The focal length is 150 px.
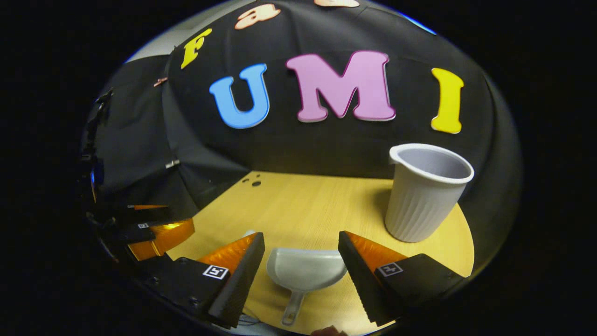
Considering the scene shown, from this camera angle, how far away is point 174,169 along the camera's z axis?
65.8 cm

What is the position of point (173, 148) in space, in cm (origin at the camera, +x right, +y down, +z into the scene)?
(-68.5, -14.3, 58.8)

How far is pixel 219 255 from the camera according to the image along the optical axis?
0.286ft

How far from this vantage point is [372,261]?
3.15 inches

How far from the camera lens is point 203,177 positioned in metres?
0.732

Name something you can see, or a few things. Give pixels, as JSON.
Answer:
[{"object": "white dustpan", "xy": [305, 270]}, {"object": "white ribbed garbage bin", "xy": [426, 193]}]

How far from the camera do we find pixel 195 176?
0.719 metres

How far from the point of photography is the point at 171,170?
653 millimetres

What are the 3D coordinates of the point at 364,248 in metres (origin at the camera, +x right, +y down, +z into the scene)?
(0.054, 0.072, 0.099)

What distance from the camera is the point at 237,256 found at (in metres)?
0.090

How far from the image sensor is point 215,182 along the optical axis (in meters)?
0.764
